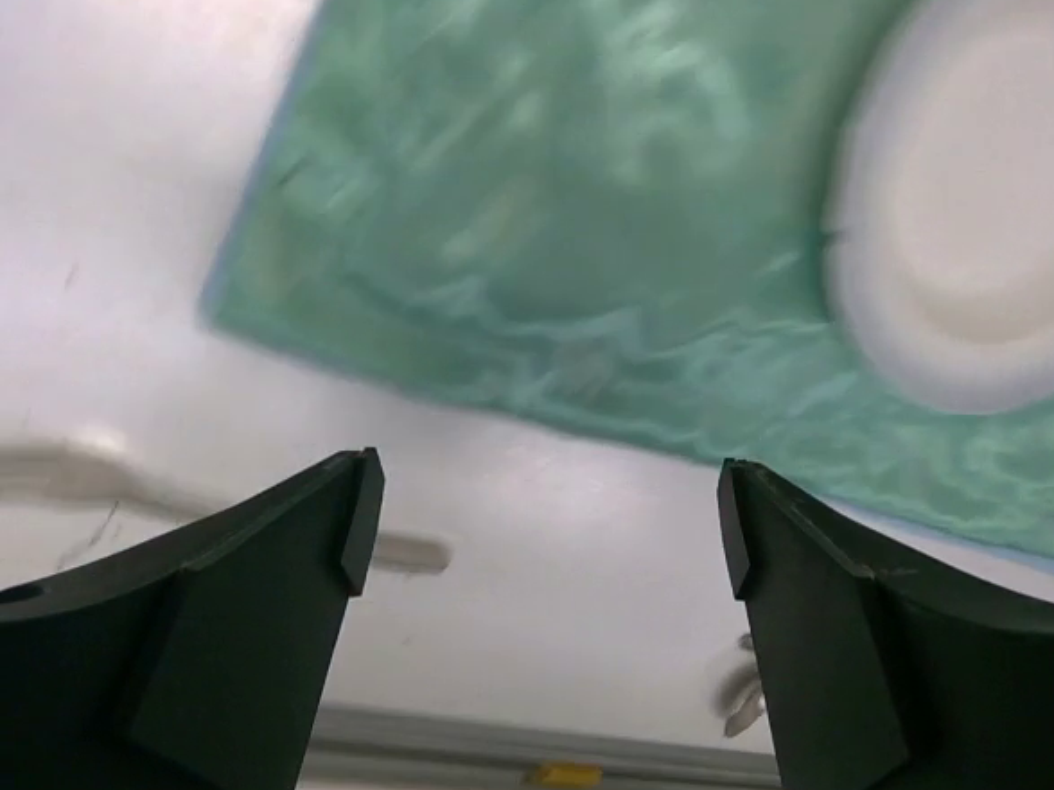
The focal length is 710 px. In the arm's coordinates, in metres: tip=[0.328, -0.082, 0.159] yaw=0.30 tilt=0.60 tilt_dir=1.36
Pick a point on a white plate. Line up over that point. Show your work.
White plate: pixel (988, 261)
Going straight down, the gripper lands at: (450, 319)
Error right in the image ≈ 0.245 m
Error up in the image ≈ 0.012 m
Image right, in the arm's axes = (cos(yaw), sin(yaw)) = (cos(0.30), sin(0.30)) = (0.955, 0.296)
Image up, in the arm's axes = (-sin(yaw), cos(yaw)) = (-0.296, 0.955)
Move = error right × image right + error up × image up = 0.245 × (0.955, 0.296) + 0.012 × (-0.296, 0.955) = (0.230, 0.084) m
Goal = tip + move = (0.328, -0.082) + (0.230, 0.084) = (0.558, 0.002) m
Length of the move = √(0.230² + 0.084²) = 0.245 m
Lined up before moving (within 0.02 m)? 0.245 ≥ 0.02, so no
